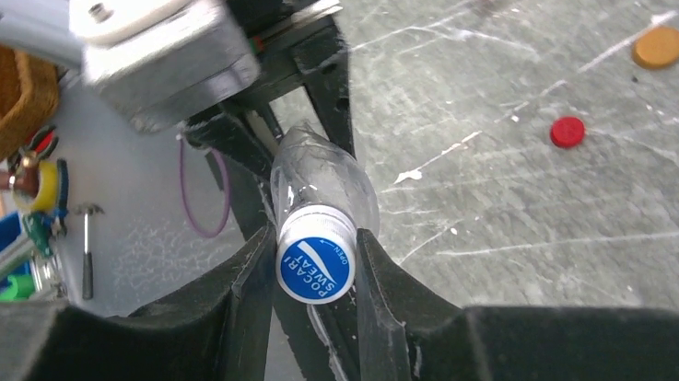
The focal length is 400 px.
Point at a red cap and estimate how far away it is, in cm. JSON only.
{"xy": [567, 133], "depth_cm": 41.1}
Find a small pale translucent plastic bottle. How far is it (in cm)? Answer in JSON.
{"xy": [325, 202], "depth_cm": 16.3}
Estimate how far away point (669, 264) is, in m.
0.372
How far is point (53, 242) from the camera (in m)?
0.730
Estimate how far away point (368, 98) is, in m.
0.516
